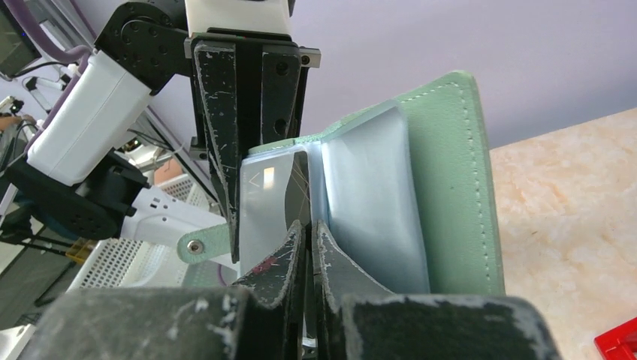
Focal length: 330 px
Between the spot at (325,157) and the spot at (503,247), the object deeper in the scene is the spot at (503,247).
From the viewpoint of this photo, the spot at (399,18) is 546mm away.
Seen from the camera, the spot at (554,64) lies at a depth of 577mm.
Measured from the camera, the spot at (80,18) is 558mm away.
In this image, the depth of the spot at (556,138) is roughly 594mm.
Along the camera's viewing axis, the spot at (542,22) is 535mm out.
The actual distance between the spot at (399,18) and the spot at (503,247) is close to 407mm.
